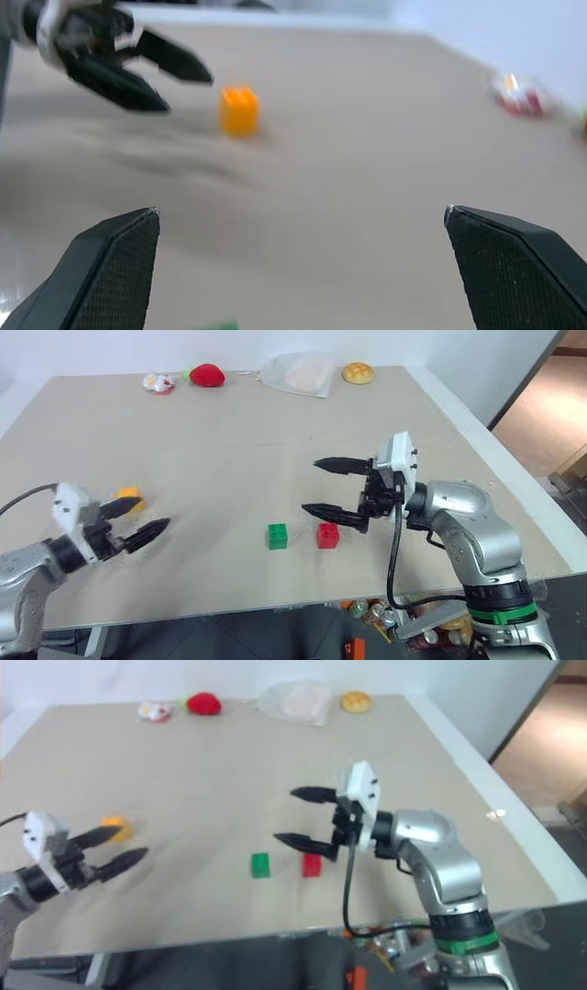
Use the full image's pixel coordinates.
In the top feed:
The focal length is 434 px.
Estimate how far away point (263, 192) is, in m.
0.36
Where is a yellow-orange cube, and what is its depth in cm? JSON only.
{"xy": [236, 110], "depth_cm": 41.1}
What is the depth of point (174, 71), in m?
0.39
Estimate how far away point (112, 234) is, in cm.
7.7
